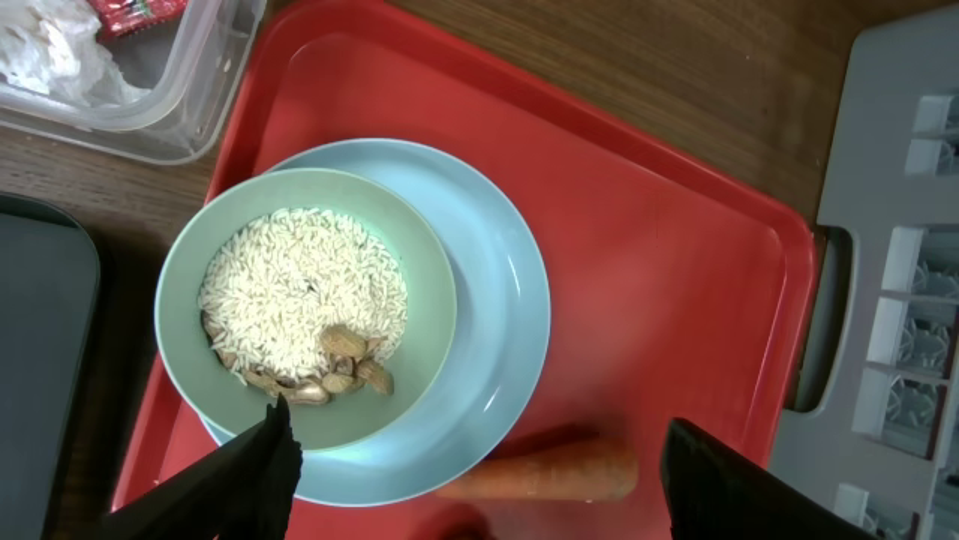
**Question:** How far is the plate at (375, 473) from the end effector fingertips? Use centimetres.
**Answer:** 18.8 centimetres

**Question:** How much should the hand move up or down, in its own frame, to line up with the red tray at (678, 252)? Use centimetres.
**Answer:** down: 6.4 centimetres

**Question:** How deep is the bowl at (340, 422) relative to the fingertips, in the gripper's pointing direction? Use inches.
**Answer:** 3.8 inches

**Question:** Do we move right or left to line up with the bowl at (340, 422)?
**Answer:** left

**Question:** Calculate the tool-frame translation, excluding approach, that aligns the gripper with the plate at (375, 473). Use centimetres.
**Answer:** left: 5.6 centimetres / down: 13.8 centimetres

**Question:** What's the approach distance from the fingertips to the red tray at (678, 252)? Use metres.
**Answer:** 0.236 metres

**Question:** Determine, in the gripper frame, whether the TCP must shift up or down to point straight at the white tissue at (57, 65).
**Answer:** up

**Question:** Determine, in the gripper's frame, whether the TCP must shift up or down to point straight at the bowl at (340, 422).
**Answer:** down

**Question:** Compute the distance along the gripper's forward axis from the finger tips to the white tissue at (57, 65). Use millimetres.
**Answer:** 128 millimetres

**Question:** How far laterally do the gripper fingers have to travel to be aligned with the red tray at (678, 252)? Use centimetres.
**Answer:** right: 13.6 centimetres

